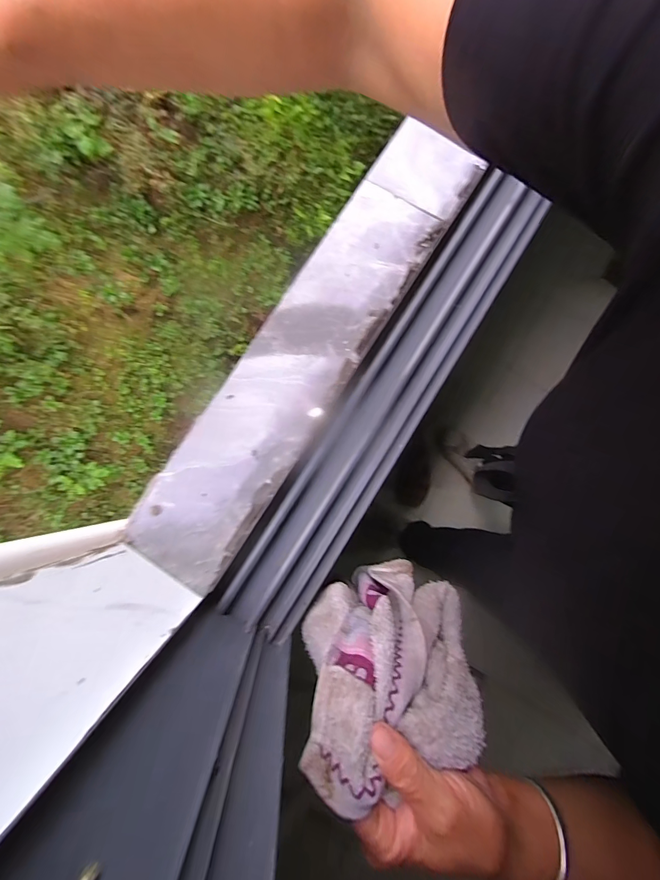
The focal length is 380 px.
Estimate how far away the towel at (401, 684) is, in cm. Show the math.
Opposite edges: (359, 567), (359, 821)
Real size ≈ 20.7 cm
Apparent size = 821 - 567 = 254 px
Depth = focal length × real size / apparent size = 380 × 20.7 / 254 = 31.0 cm
